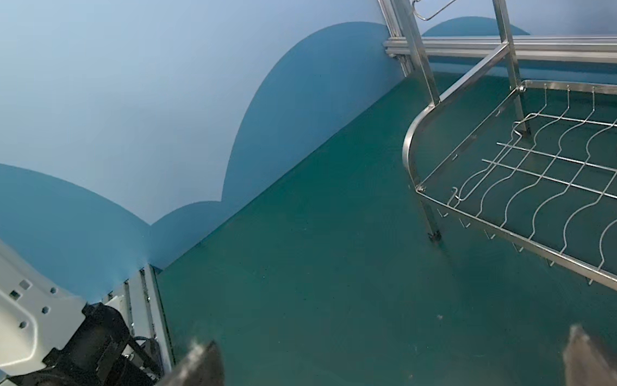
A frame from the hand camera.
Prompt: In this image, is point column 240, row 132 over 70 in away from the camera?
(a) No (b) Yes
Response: a

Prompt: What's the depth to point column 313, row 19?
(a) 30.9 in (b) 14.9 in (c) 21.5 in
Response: a

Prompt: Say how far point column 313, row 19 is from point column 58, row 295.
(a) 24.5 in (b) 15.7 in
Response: a

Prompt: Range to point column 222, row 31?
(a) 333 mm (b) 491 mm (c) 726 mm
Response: c

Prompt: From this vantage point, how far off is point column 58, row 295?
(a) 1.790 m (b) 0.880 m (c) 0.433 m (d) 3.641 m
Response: c

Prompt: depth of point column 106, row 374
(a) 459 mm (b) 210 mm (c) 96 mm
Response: a

